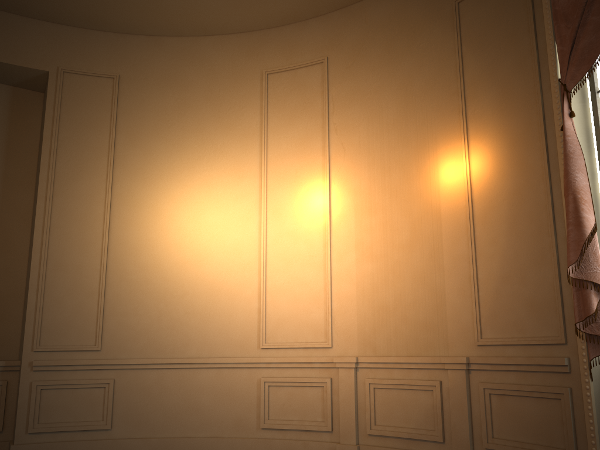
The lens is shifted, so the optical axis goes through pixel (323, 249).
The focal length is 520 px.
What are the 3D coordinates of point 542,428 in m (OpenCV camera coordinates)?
(1.40, 1.15, 3.33)

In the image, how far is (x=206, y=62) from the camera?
550 centimetres

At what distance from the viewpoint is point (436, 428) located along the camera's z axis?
12.9 ft

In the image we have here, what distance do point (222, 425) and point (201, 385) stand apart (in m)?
0.42

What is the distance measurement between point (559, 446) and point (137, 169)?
4.41 meters

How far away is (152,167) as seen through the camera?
208 inches

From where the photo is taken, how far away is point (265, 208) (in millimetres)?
5069

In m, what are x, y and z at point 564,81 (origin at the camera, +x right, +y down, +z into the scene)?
(1.57, -1.09, 3.40)

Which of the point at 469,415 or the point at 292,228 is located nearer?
the point at 469,415

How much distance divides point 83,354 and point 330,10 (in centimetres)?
408

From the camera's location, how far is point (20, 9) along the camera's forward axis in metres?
5.09

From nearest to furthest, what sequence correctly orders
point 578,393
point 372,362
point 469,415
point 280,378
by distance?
1. point 578,393
2. point 469,415
3. point 372,362
4. point 280,378

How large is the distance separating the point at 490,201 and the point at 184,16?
3.58 meters

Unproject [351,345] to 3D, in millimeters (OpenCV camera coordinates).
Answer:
(242, 841, 4506)

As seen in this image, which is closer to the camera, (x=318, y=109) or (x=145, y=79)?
(x=318, y=109)

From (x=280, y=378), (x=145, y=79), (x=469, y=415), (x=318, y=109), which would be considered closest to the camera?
(x=469, y=415)

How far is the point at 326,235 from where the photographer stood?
4.79 m

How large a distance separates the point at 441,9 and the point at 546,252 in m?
2.34

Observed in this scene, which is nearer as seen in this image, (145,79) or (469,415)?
(469,415)

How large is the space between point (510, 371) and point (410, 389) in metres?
0.88

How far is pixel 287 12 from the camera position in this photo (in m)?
5.19

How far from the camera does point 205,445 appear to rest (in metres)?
4.74

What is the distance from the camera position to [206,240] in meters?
5.13
